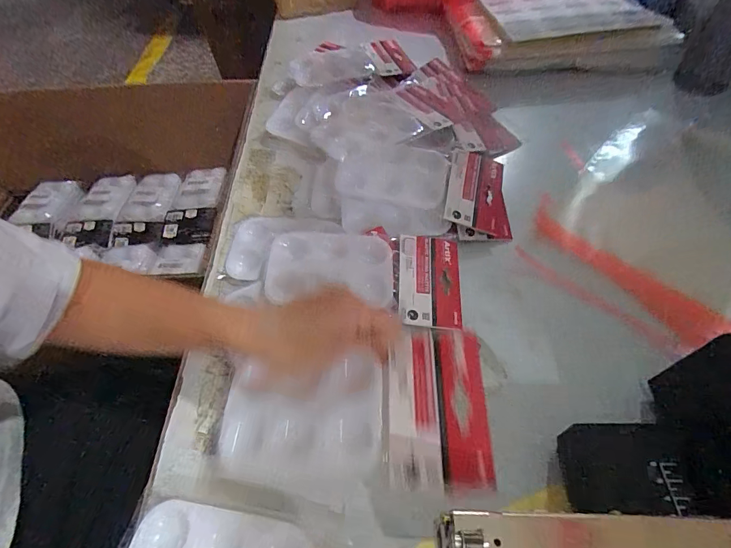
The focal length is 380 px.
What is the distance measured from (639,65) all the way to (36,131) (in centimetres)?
104.4

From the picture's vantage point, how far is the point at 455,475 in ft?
0.769

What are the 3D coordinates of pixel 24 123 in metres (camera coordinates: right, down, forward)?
(-0.641, -0.282, 0.718)

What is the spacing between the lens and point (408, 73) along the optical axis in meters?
0.584

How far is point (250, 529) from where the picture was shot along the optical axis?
0.263 metres

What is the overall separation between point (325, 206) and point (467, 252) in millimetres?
172

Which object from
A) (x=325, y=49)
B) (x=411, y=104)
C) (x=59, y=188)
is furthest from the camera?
(x=59, y=188)

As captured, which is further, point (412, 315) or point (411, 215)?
point (411, 215)

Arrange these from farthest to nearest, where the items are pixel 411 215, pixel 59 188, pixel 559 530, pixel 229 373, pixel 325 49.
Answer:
pixel 59 188
pixel 325 49
pixel 411 215
pixel 229 373
pixel 559 530

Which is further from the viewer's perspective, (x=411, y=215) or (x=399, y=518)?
(x=411, y=215)

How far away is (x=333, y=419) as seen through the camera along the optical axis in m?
0.269

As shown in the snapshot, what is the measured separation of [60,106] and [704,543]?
100.4cm

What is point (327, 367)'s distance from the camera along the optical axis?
27.5 cm

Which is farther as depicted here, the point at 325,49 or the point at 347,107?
the point at 325,49

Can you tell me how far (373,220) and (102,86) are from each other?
0.616 metres

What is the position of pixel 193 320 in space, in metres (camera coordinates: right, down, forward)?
(-0.130, 0.035, 0.288)

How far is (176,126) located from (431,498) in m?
0.746

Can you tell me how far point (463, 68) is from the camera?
2.050 feet

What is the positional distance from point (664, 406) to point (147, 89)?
2.783 ft

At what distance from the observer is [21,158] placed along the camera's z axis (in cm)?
73.2

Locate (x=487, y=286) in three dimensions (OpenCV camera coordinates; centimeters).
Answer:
(12.5, 1.3, 39.2)

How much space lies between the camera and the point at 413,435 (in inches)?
9.85

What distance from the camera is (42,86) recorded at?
2.280 feet
